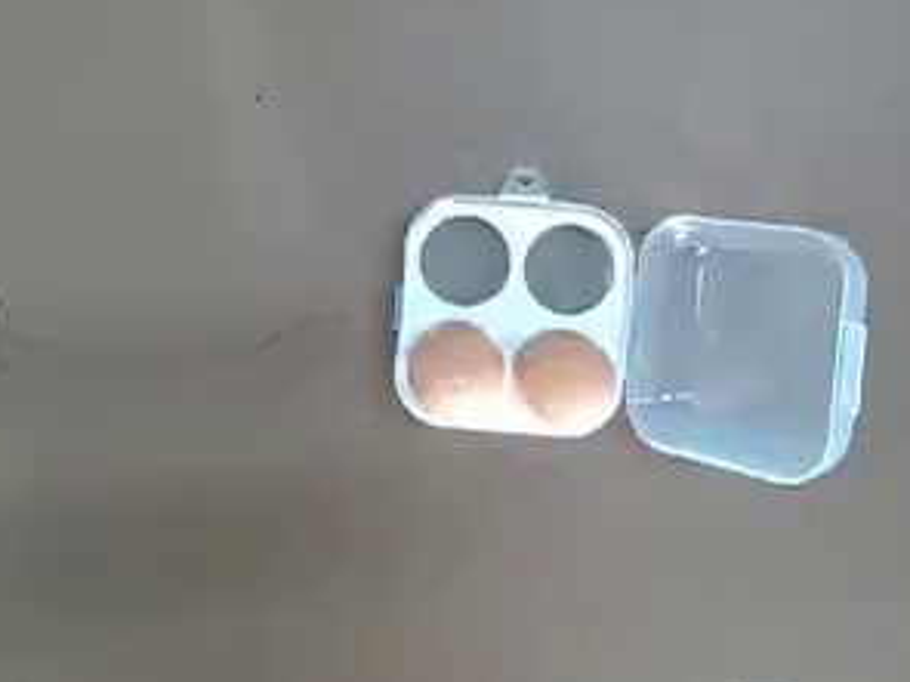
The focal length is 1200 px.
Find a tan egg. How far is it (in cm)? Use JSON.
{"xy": [566, 374], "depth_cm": 51.8}
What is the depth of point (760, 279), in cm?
52.3
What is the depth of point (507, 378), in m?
0.528
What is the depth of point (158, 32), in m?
0.556
